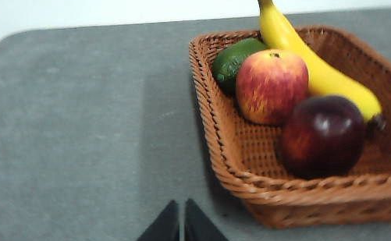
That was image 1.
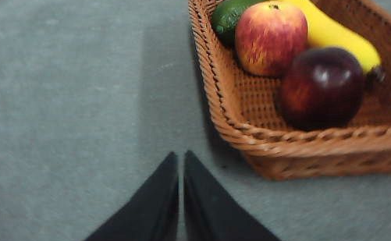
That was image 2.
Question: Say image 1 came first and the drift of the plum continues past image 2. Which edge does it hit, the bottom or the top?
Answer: the top

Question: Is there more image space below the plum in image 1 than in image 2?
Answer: no

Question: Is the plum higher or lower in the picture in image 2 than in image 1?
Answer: higher

